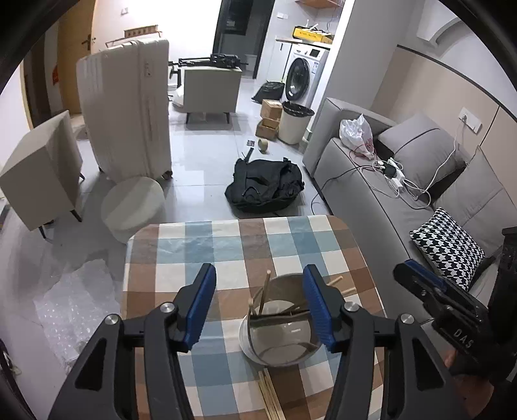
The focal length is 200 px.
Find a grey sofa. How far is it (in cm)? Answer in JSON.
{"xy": [389, 211], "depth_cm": 65.3}
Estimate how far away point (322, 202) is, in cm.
110.2
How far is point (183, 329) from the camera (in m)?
0.069
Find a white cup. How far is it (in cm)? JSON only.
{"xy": [277, 342], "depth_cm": 23.3}
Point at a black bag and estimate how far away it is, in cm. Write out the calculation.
Position in the image: (265, 187)
Endpoints: (233, 176), (299, 194)
Size in pixels = √((299 - 233)² + (194 - 176)²) = 68 px
Real size ≈ 35.6 cm
Depth = focal length × real size / size in pixels = 200 × 35.6 / 68 = 104.7 cm
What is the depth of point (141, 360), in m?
0.246
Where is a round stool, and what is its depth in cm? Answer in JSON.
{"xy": [132, 206], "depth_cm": 63.8}
